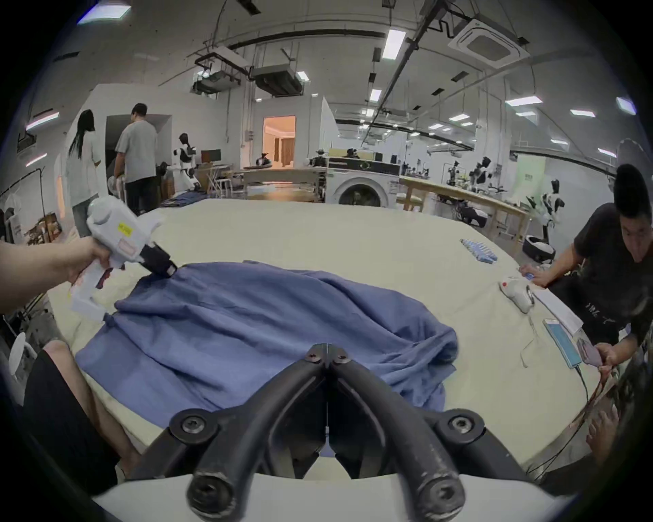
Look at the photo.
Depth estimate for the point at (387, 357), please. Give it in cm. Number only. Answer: 21.3
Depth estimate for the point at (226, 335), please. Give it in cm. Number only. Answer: 23.9
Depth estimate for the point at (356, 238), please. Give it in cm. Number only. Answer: 60.5
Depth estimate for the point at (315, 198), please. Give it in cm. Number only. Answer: 180.5
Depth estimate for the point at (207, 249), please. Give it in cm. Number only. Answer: 46.8
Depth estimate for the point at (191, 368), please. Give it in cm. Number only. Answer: 18.0
